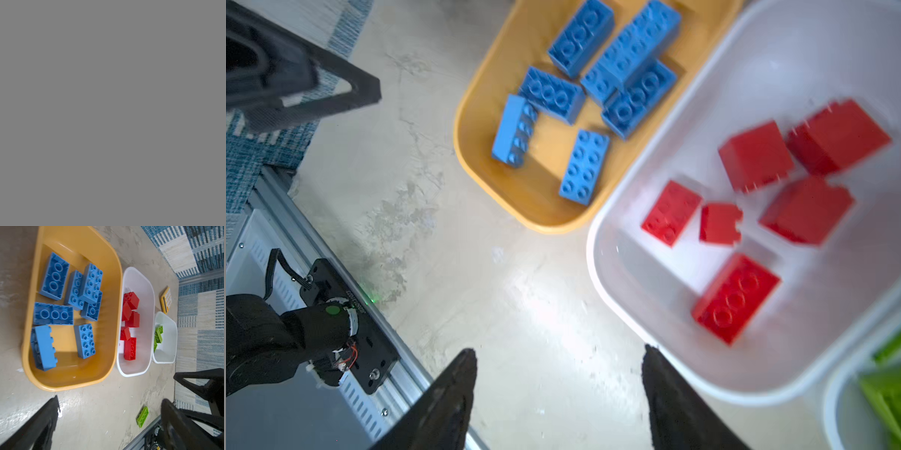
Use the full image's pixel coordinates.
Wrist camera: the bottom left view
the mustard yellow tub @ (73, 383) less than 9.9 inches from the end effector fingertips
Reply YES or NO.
YES

